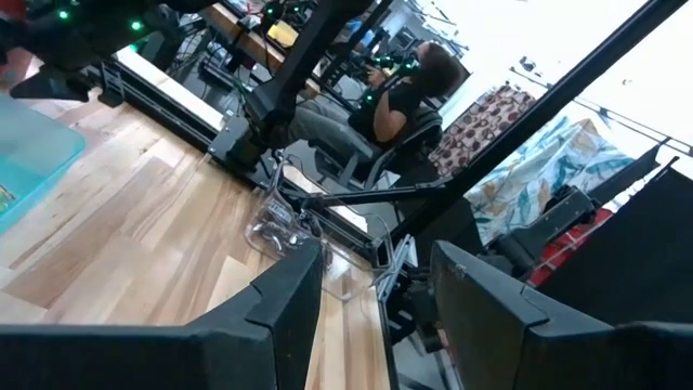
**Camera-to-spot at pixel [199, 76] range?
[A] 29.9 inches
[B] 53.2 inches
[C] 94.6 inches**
C

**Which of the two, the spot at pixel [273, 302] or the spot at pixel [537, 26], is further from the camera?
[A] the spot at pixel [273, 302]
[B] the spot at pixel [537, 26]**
B

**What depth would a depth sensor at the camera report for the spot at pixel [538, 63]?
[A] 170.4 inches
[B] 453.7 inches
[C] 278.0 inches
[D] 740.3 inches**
A

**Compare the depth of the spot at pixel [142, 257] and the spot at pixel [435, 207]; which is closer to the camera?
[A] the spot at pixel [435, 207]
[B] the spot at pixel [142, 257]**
B

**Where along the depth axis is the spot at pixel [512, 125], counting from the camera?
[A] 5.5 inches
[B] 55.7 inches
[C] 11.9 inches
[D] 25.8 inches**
D

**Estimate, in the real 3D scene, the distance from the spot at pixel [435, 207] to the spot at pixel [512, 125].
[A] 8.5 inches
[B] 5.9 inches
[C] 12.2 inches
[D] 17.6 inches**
A

